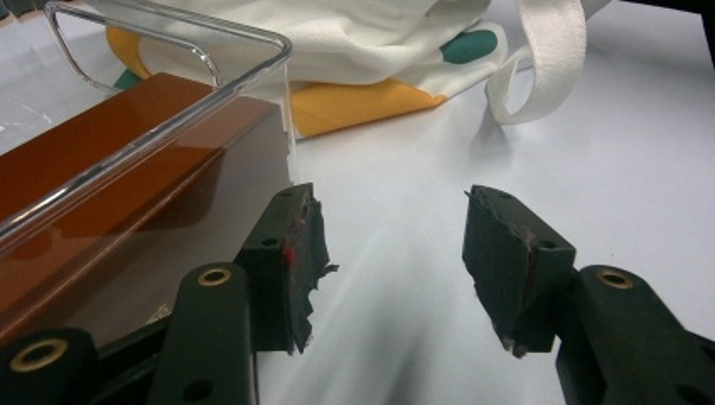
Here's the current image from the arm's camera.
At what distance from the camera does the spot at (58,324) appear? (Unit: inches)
2.7 inches
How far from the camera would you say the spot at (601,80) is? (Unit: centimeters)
26.1 centimeters
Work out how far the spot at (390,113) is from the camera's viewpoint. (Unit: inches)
8.2 inches
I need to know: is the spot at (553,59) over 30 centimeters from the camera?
nope
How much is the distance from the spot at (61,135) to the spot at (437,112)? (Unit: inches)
7.2 inches
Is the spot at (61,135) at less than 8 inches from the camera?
yep
